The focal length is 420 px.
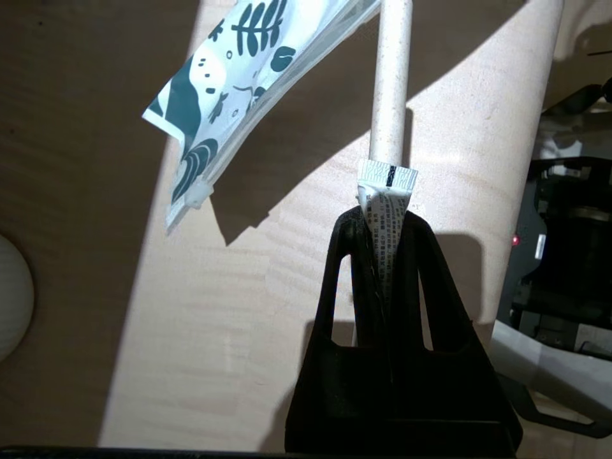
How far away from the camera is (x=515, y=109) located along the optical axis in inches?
8.49

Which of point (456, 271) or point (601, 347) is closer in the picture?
point (456, 271)

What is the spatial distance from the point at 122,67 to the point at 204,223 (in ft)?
0.366

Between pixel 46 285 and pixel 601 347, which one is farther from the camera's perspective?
pixel 601 347

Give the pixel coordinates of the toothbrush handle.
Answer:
[391, 76]

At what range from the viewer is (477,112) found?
21.7 cm

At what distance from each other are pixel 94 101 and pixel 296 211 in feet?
0.484

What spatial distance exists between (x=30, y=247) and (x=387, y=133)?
0.254 meters

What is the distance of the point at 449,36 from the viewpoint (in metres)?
0.222

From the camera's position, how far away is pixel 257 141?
9.60 inches

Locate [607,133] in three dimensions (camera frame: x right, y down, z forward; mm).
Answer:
(527, -169, 679)

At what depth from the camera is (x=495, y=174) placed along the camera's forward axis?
21.6 centimetres

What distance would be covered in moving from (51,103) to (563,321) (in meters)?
0.771

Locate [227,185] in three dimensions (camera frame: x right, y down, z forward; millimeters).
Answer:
(-45, -26, 247)

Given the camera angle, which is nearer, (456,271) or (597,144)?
(456,271)

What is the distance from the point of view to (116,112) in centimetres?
26.6

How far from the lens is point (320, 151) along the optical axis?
23.5 centimetres

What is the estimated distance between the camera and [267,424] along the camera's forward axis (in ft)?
0.768
